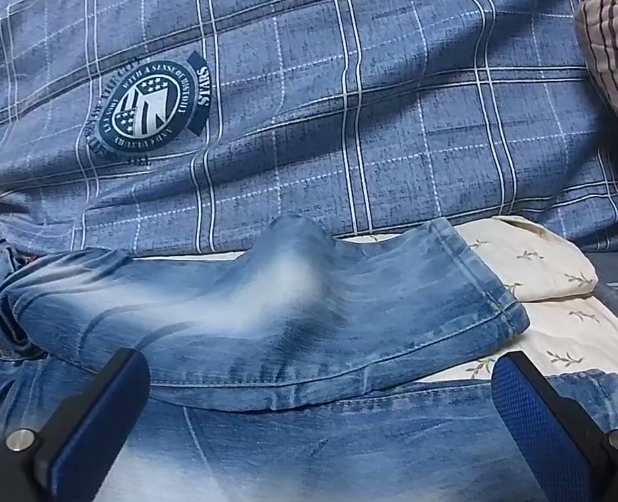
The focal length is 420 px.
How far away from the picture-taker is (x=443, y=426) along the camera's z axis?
0.198m

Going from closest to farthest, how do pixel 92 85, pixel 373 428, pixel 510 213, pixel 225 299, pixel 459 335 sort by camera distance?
pixel 373 428 → pixel 459 335 → pixel 225 299 → pixel 510 213 → pixel 92 85

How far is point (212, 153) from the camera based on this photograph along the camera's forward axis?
1.322 feet

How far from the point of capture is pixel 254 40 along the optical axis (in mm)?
416

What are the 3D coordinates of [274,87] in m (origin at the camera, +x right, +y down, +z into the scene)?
(-0.038, -0.174, 0.419)

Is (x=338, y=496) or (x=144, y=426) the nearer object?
(x=338, y=496)

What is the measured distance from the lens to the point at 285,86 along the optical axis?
417 millimetres

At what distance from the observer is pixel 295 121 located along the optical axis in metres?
0.386

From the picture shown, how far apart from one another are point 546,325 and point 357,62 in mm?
306

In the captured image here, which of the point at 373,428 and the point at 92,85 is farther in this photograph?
the point at 92,85

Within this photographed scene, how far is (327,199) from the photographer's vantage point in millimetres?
405

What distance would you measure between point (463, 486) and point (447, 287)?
0.515 ft

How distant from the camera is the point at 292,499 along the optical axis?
179 millimetres

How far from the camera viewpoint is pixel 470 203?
39.1 centimetres

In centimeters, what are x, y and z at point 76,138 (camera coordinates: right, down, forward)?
(-27.3, -12.8, 41.6)

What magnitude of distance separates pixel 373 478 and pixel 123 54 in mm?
498

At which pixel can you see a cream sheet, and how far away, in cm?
(545, 279), 29.0 cm

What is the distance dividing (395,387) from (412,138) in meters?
0.267
